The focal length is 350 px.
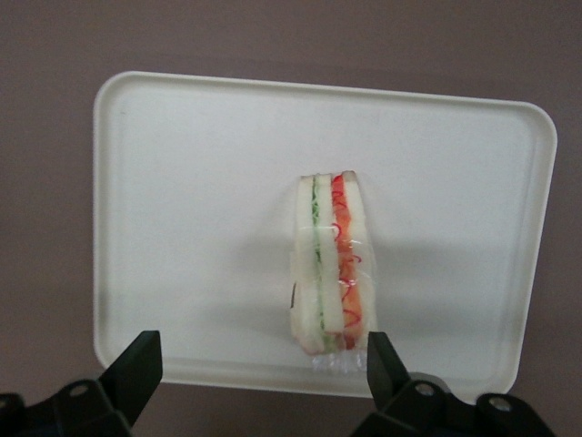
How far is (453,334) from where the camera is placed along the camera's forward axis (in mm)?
316

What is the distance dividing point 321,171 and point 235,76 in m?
0.106

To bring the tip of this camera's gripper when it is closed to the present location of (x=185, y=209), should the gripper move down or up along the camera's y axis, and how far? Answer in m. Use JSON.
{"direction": "up", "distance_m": 0.064}

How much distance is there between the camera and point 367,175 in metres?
0.299

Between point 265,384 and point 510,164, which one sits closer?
point 510,164

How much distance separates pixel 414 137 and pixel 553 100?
11.7cm

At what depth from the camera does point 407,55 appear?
0.286 m

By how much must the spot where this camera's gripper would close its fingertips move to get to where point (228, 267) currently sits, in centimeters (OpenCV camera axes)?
(-4.5, -1.4, 14.7)

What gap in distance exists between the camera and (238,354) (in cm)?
32.1

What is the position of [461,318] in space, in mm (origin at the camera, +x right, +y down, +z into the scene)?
(150, 85, 314)

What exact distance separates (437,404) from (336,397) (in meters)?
0.256

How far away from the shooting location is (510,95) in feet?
0.948

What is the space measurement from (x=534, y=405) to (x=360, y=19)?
0.376 metres

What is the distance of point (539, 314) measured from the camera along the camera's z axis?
1.030 ft

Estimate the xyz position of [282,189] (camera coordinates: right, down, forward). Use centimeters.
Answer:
(-1.0, -2.8, 30.1)

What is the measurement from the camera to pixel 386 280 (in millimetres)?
311

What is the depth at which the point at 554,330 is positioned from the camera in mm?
316

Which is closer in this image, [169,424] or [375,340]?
[375,340]

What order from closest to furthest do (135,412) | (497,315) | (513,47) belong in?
(135,412) < (513,47) < (497,315)

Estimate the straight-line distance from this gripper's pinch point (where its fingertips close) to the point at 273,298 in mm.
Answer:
151

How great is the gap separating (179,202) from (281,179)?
3.54 inches

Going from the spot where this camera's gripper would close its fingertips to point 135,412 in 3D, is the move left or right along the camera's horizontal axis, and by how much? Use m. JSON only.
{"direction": "left", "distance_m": 0.044}

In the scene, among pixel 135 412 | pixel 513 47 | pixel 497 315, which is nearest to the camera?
pixel 135 412

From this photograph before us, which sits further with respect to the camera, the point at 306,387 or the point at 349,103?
the point at 306,387

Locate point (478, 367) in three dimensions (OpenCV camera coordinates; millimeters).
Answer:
(169, 132, 320)

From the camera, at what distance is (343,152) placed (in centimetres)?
29.6

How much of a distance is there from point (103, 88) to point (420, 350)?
356 millimetres
